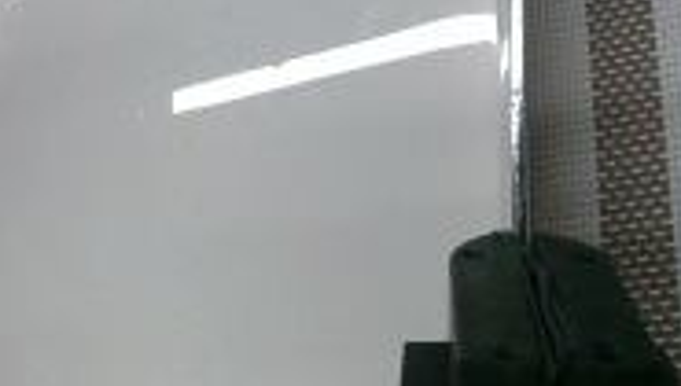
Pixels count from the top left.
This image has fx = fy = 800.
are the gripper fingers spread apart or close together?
They're close together.
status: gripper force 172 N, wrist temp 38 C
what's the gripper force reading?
The gripper force is 172 N.
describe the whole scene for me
A smooth, pale grey-white surface fills most of the view, with a bright streak of reflected light near the top and a shiny rim along its right side. Black gripper fingers sit at that rim in the lower right. Beyond it is a woven material with light and dark brown bands.
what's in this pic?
A black gripper at the edge of a glossy, pale flat surface, with a striped woven material alongside.
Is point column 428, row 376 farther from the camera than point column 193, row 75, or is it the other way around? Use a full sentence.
Looking at point column 428, row 376 and point column 193, row 75, the one further back is point column 193, row 75.
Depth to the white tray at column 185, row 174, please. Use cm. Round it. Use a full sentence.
The white tray at column 185, row 174 lies at roughly 16 cm from the camera.
